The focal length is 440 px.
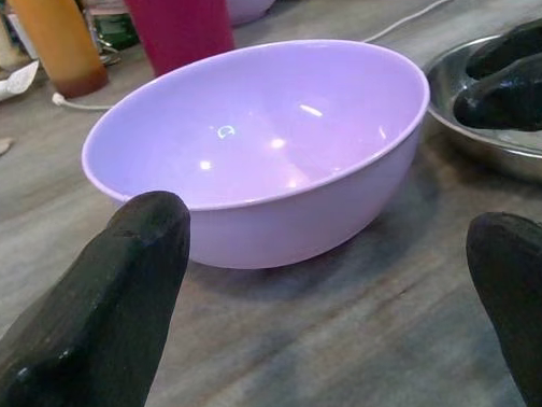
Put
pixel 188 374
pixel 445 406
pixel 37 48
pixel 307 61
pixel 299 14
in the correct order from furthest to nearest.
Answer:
pixel 299 14 > pixel 37 48 > pixel 307 61 > pixel 188 374 > pixel 445 406

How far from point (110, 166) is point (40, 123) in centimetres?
25.5

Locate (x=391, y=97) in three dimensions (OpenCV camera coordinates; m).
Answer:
(0.056, -0.049, 0.197)

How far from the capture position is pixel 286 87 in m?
0.244

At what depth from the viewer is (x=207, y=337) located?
0.170 metres

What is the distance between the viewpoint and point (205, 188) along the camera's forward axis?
0.226 meters

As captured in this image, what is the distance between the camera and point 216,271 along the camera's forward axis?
0.198 m

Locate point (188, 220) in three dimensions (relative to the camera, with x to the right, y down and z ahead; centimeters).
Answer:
(-1.9, 0.4, 10.3)

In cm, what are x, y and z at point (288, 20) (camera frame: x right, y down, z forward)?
(2.1, -21.2, 49.8)

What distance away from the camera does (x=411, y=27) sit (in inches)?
15.78

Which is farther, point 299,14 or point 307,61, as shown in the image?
point 299,14

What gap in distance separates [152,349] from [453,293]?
4.76 inches

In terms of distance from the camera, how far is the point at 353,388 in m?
0.141

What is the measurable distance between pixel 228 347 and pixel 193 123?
0.125 m

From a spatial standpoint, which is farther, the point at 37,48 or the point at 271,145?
the point at 37,48

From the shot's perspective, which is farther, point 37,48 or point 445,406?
point 37,48

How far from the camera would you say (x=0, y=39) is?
51.8 cm

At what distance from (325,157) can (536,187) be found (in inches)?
4.07

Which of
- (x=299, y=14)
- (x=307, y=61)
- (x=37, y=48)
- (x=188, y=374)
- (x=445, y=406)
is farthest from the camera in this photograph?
(x=299, y=14)

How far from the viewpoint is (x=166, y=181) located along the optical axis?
0.214m

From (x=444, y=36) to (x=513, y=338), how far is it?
35.0 cm

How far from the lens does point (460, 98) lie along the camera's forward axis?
0.164 metres

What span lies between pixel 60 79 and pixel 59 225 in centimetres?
22.4
